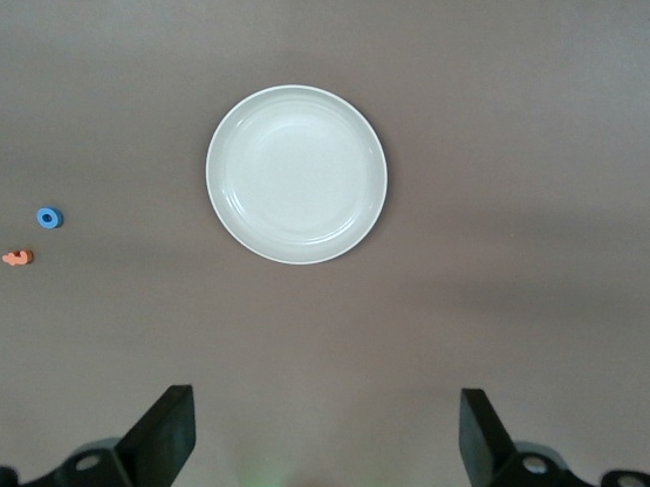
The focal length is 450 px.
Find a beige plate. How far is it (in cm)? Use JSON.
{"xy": [295, 175], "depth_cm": 51.7}
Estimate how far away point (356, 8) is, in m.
0.470
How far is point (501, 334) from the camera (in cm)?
57.6
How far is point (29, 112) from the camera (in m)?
0.505
